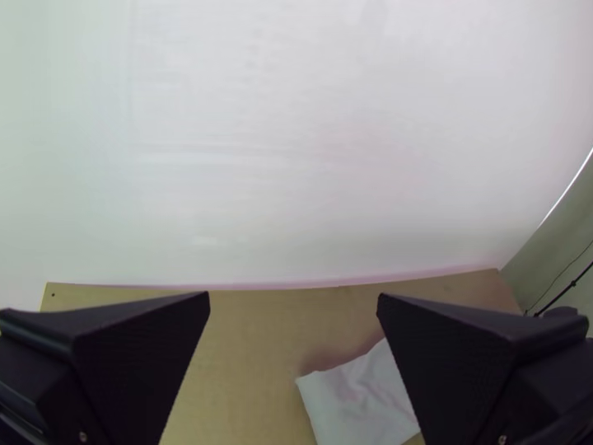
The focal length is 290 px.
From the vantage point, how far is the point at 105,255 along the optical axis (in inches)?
15.17

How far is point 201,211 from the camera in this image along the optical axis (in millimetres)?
382

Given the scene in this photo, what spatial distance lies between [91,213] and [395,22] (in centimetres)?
46.2

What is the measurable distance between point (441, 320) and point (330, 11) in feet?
0.971

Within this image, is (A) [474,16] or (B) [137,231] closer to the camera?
(A) [474,16]

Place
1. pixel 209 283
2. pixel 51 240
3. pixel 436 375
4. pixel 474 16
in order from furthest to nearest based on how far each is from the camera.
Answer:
pixel 209 283 > pixel 51 240 > pixel 474 16 > pixel 436 375

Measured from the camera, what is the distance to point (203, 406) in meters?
0.340

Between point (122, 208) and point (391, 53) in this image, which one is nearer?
point (391, 53)

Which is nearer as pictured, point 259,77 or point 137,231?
point 259,77

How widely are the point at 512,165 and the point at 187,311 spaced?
676 mm

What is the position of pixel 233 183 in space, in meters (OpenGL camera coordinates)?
(-0.082, 0.051, -0.364)

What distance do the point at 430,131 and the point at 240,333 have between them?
44.3 centimetres

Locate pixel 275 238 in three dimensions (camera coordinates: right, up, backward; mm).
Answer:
(-34, -26, -459)

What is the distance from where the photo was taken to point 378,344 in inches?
19.40

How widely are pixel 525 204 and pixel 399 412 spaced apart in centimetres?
69.0

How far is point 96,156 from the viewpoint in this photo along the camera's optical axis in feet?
0.905

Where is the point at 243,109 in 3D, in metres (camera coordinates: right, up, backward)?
(-0.059, 0.126, -0.295)

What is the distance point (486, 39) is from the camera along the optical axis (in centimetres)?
27.2

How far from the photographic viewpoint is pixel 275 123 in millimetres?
318

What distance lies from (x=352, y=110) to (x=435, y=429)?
33.6 cm

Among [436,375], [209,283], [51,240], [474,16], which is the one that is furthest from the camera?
[209,283]

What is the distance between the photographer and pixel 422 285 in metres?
0.636

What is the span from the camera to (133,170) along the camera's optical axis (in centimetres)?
30.7
